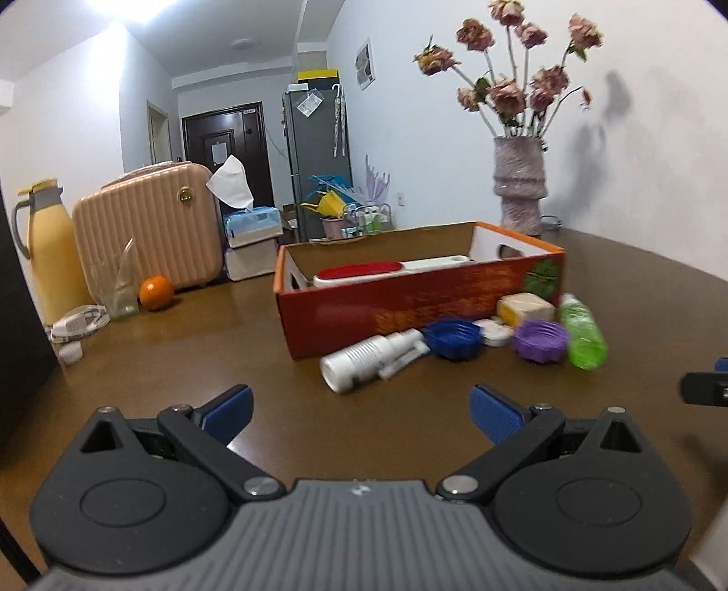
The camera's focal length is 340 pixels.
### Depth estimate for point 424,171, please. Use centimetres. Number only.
165.0

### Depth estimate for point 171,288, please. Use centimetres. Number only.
51.7

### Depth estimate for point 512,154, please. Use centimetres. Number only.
65.9

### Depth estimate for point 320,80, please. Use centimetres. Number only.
273.6

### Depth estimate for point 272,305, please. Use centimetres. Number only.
46.9

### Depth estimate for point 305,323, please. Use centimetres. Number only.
30.6

